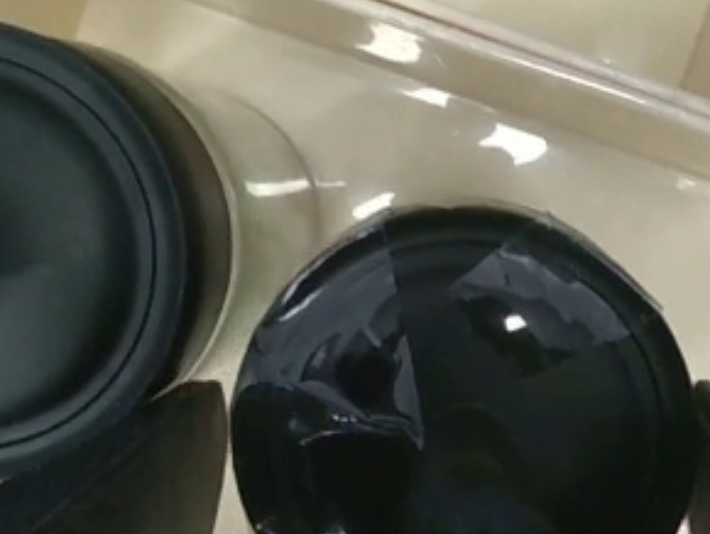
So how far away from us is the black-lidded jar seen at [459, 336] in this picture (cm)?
11.6
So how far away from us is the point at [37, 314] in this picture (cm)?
13.0
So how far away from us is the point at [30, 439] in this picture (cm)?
12.9
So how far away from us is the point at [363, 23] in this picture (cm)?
17.3
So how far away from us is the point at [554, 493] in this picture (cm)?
11.5
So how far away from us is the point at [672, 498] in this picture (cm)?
11.8
